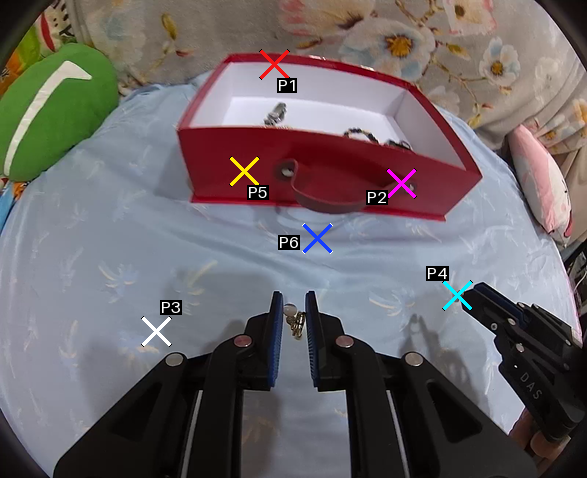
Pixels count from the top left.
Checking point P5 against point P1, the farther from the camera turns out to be point P1.
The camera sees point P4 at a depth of 143 millimeters.
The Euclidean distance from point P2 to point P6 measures 103 millimeters.
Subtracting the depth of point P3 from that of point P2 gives 57 millimeters.
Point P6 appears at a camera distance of 220 millimeters.
